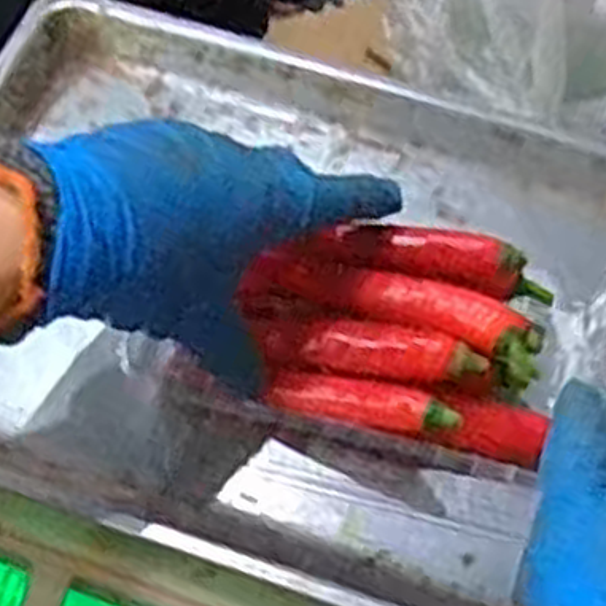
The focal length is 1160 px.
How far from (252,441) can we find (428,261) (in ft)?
0.317

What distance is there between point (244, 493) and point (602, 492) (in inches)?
5.17

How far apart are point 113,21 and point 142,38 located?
0.052ft

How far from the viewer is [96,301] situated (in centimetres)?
34.8

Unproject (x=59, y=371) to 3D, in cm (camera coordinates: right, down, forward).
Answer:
(-9.7, 2.7, 45.5)

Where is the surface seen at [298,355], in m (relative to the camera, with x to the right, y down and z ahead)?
(-0.002, 0.020, 0.435)

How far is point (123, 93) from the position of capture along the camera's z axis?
535 mm

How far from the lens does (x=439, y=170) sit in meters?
0.525

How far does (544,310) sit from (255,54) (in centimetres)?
17.7

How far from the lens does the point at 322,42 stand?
0.737 meters

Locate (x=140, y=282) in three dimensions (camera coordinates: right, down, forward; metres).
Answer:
(-0.051, -0.006, 0.360)

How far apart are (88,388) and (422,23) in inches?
11.66

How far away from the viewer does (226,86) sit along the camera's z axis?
538 millimetres

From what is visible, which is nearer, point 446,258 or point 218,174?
point 218,174

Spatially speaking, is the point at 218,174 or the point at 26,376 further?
the point at 26,376

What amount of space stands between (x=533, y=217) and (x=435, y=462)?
0.444ft

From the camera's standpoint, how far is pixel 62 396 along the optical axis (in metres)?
0.448

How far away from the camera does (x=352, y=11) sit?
2.406 ft

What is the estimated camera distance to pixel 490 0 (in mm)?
593

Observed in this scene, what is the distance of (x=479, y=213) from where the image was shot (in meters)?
0.518
